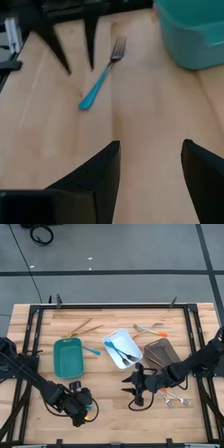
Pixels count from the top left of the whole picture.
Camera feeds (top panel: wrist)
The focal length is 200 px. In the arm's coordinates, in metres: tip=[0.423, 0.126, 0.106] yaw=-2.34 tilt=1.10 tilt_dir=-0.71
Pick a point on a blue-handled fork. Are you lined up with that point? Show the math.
Blue-handled fork: at (99, 81)
Where the gripper would land if lowered vertically: (161, 212)
Gap right in the image ≈ -0.082 m
Gap up in the image ≈ 0.199 m
Image right, in the arm's axes = (cos(yaw), sin(yaw)) = (cos(-2.34), sin(-2.34)) = (-0.696, -0.718)
Image up, in the arm's axes = (-sin(yaw), cos(yaw)) = (0.718, -0.696)
Move = gap right × image right + gap up × image up = -0.082 × (-0.696, -0.718) + 0.199 × (0.718, -0.696) = (0.200, -0.080) m
Target = tip + move = (0.423, 0.126) + (0.200, -0.080) = (0.623, 0.046) m
Length of the move = √(0.200² + (-0.080)²) = 0.215 m
Lined up (within 0.02 m)? 0.215 ≥ 0.02, so no
